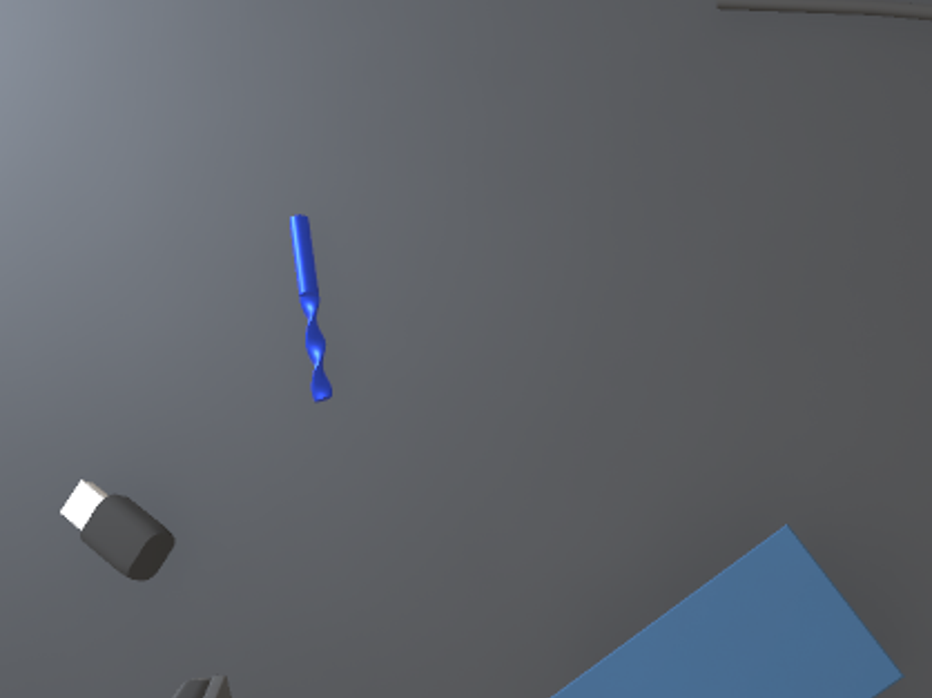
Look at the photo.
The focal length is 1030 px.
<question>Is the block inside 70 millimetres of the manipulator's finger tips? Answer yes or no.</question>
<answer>No</answer>
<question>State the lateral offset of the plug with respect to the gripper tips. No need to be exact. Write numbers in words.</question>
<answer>One hundred fifty-eight millimetres to the left</answer>
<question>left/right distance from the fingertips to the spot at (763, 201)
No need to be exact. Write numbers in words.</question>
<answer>Fifty-nine millimetres to the right</answer>
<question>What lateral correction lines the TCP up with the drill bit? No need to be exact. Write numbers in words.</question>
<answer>Ninety-five millimetres to the left</answer>
